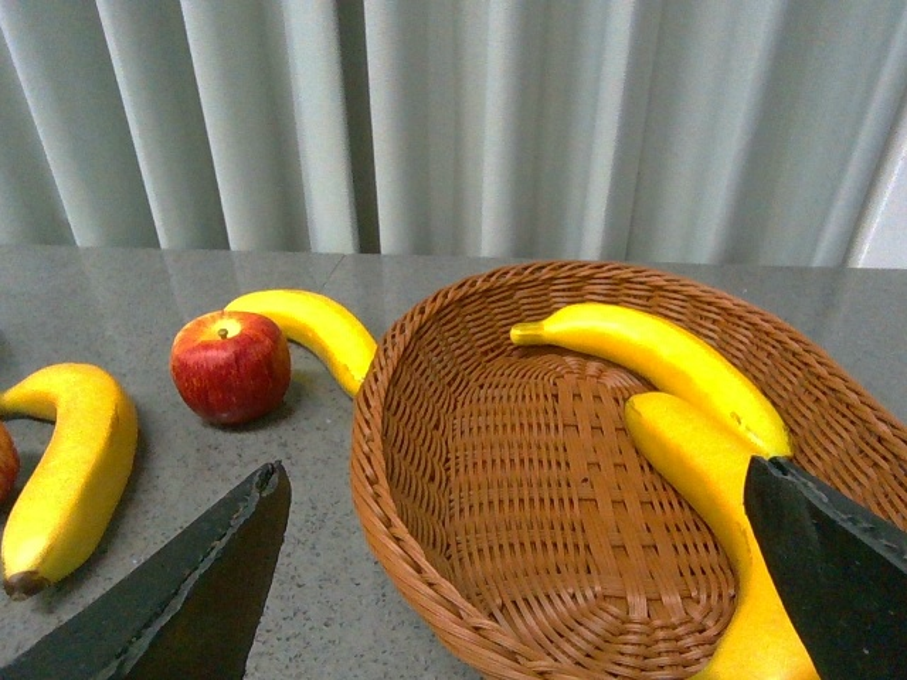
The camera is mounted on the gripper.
If the camera had to face the apple at column 228, row 354 squarely, which way would it rotate, left or right?
Left
Which way should the camera pan to push the yellow banana at column 672, row 357 out of the frame as quickly as possible: right or left?
Left
Counting objects from the left edge of the photo, would the apple at column 228, row 354 be counted before the yellow banana at column 672, row 357?
Yes
